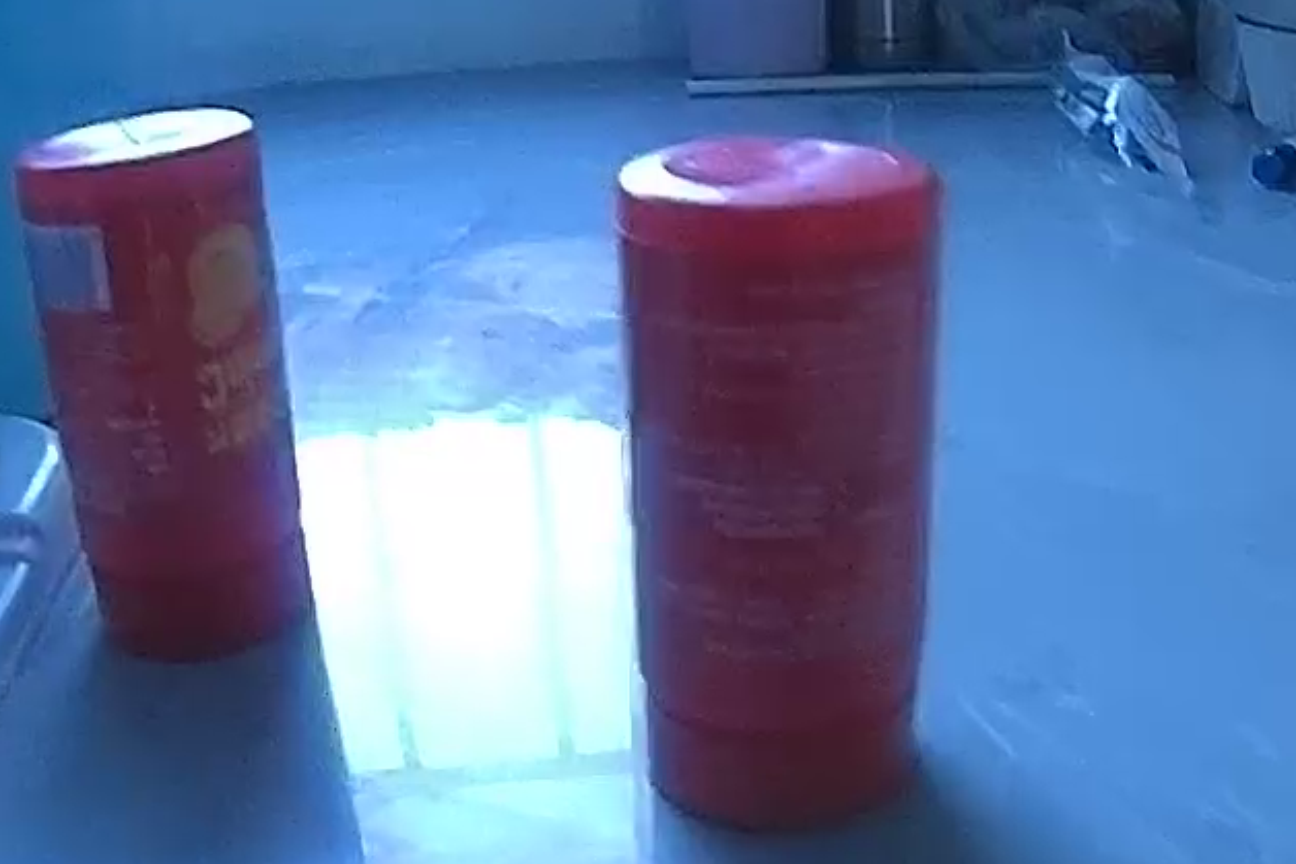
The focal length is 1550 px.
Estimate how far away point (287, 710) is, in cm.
28.6
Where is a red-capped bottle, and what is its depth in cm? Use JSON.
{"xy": [776, 264], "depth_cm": 21.0}
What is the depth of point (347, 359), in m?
0.457
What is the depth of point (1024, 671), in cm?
29.6
